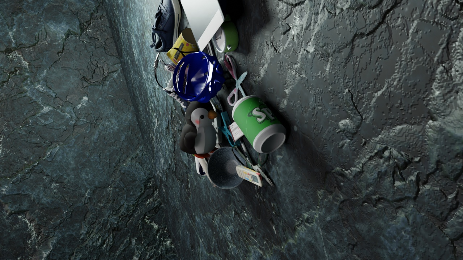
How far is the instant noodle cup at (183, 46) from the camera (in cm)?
113.8
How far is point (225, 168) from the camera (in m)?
1.058
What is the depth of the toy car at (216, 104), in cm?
110.3
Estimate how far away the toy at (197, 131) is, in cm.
111.3
